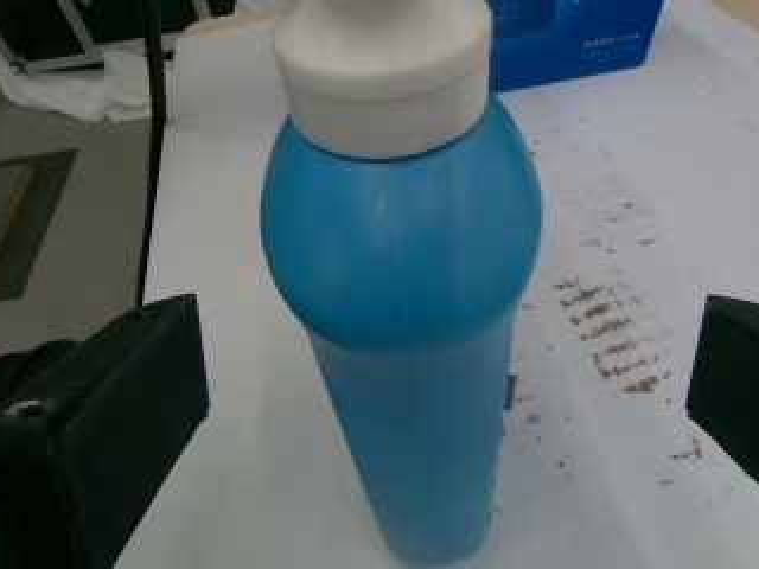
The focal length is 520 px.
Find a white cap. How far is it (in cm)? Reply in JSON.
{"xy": [383, 60], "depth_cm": 6.4}
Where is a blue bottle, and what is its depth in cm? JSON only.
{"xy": [404, 228], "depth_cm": 7.6}
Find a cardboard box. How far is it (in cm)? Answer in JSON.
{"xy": [560, 39], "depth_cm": 37.6}
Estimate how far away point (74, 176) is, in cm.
146.7
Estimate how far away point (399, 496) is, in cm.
13.6
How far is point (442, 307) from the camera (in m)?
0.079
